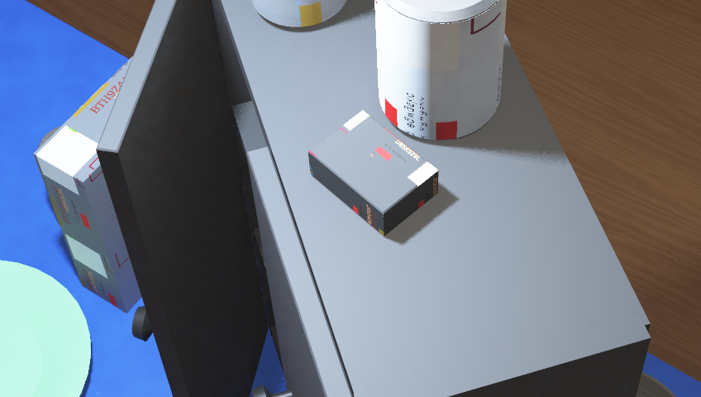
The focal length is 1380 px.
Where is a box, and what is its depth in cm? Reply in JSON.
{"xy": [374, 172], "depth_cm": 78.7}
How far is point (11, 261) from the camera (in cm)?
139.2
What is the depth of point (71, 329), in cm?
134.7
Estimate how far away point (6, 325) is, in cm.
136.8
